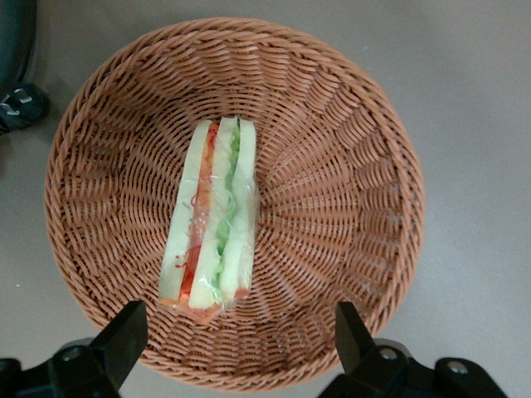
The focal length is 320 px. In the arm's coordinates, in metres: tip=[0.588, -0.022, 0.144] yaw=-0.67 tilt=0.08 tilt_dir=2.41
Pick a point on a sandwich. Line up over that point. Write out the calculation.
Sandwich: at (215, 224)
Going straight down, the gripper lands at: (252, 278)
Offset right in the image ≈ -0.022 m
Offset up in the image ≈ 0.033 m
Image right, in the arm's axes = (cos(yaw), sin(yaw)) = (cos(-0.67), sin(-0.67)) = (0.784, -0.621)
Image up, in the arm's axes = (-sin(yaw), cos(yaw)) = (0.621, 0.784)
Move = offset right × image right + offset up × image up = -0.022 × (0.784, -0.621) + 0.033 × (0.621, 0.784) = (0.003, 0.040) m
New position = tip + move = (0.588, -0.022) + (0.003, 0.040) = (0.591, 0.018) m
Length of the move = √(0.003² + 0.040²) = 0.040 m
Already lined up (within 0.02 m)? 0.040 ≥ 0.02, so no
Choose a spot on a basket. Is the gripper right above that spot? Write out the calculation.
Basket: at (365, 191)
Going straight down, the gripper lands at: (252, 278)
Offset right in the image ≈ 0.085 m
Offset up in the image ≈ 0.043 m
Image right, in the arm's axes = (cos(yaw), sin(yaw)) = (cos(-0.67), sin(-0.67)) = (0.784, -0.621)
Image up, in the arm's axes = (-sin(yaw), cos(yaw)) = (0.621, 0.784)
Move = offset right × image right + offset up × image up = 0.085 × (0.784, -0.621) + 0.043 × (0.621, 0.784) = (0.093, -0.019) m
New position = tip + move = (0.588, -0.022) + (0.093, -0.019) = (0.681, -0.041) m
Length of the move = √(0.093² + (-0.019)²) = 0.095 m
Lined up (within 0.02 m)? 0.095 ≥ 0.02, so no
